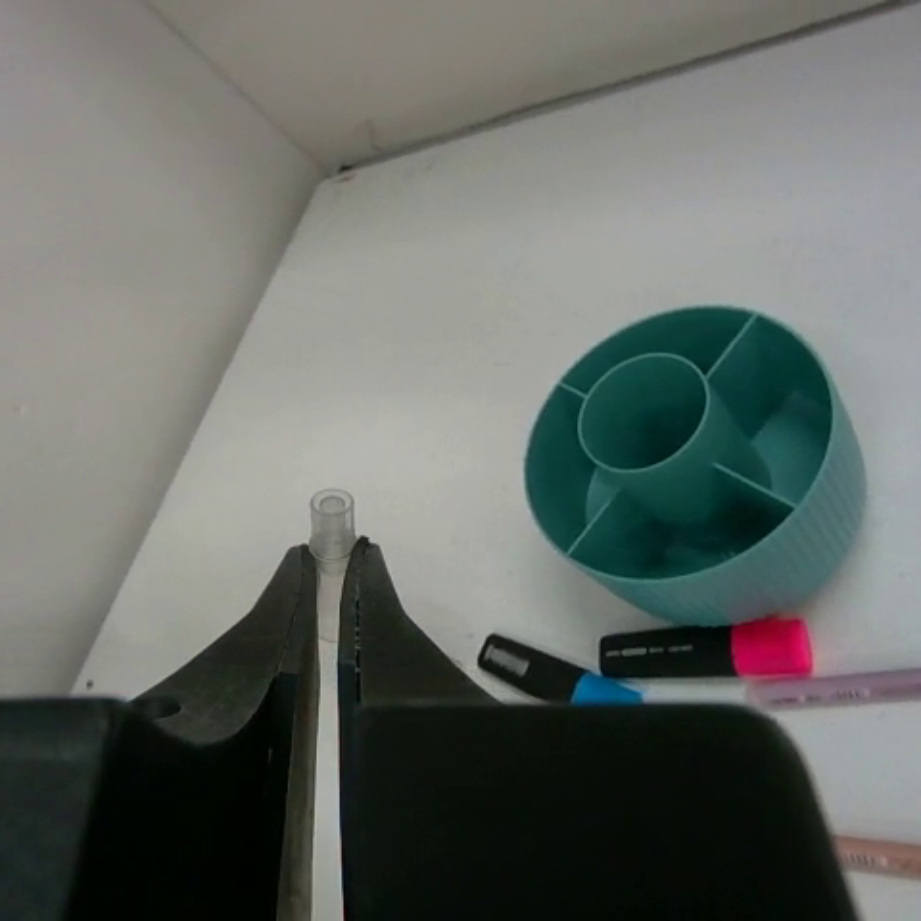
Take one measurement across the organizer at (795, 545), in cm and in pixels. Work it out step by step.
Physical size ≈ 16.0 cm
Edges: (576, 363), (837, 568)
Size in the image = √((837 − 576)² + (568 − 363)²) = 332 px
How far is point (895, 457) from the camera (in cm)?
37.5
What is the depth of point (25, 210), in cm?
76.2
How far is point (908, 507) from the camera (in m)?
0.36
